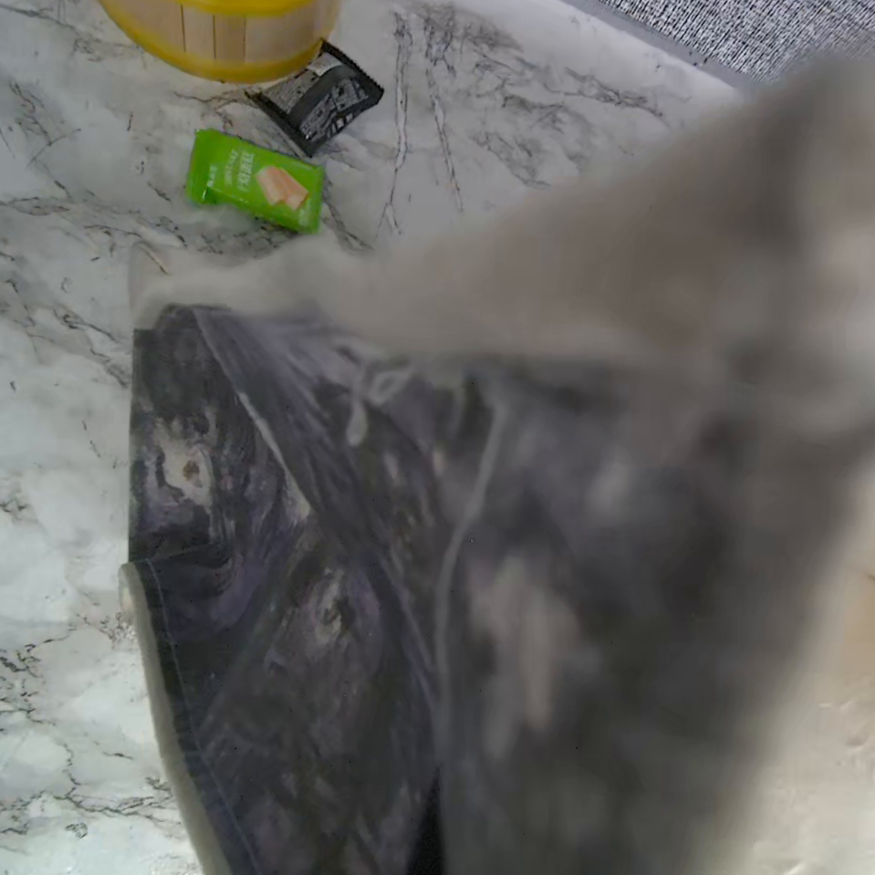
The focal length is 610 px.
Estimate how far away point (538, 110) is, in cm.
49.4
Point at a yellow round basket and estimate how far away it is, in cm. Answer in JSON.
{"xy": [214, 35], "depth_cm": 37.1}
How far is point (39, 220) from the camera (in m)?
0.350
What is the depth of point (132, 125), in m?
0.378
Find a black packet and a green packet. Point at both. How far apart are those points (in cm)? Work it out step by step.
Black packet: pixel (320, 98), depth: about 40.2 cm
Green packet: pixel (257, 181), depth: about 38.4 cm
Gap in the image plane: about 6.8 cm
Depth gap = 40.2 - 38.4 = 1.8 cm
Straight-line distance = sqrt(gap in the image plane^2 + depth gap^2) = sqrt(6.8^2 + 1.8^2) = 7.0 cm
